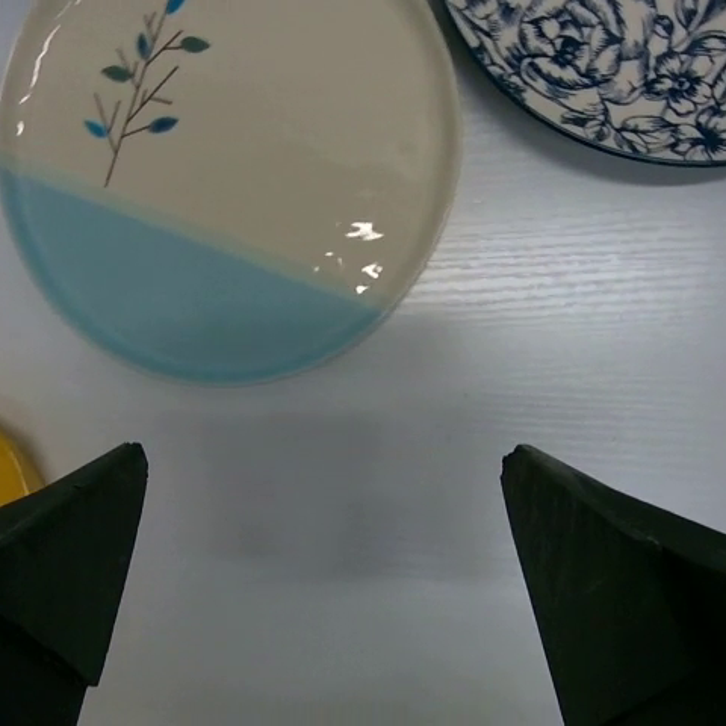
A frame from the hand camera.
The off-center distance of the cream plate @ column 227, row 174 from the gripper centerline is 4.3 cm left.
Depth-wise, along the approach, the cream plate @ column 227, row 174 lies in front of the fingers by 15.5 cm.
